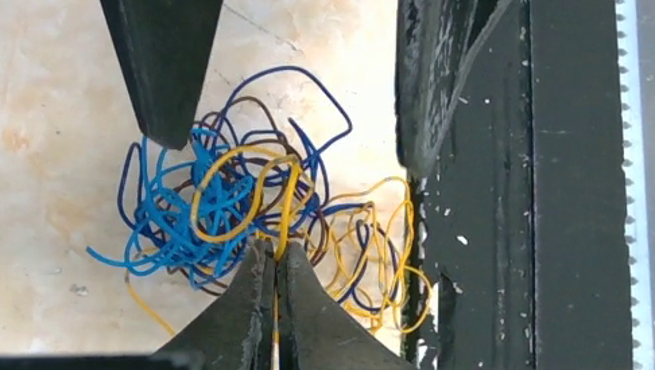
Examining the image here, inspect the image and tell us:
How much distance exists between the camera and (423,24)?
0.334ft

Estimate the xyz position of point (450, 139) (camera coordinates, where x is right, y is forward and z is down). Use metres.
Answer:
(0.067, 0.328, -0.025)

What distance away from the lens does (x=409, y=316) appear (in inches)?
12.11

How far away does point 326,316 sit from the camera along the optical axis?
0.308 ft

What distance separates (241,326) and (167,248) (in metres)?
0.19

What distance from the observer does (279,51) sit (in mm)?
322

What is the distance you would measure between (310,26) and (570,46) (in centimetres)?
15.1

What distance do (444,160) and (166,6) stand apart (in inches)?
8.54

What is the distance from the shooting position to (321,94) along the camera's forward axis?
1.055ft

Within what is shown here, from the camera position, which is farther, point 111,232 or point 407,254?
point 407,254

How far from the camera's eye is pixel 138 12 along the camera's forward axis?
12.8cm

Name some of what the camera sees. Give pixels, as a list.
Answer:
- yellow cable [286,202]

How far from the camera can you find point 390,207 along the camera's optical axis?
317mm

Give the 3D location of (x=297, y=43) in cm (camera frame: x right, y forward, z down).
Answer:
(-1.7, 32.5, -7.9)

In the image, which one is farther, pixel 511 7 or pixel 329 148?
pixel 511 7

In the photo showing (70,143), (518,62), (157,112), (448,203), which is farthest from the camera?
(518,62)

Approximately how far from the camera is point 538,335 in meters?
0.31

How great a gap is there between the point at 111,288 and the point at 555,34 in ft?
0.93
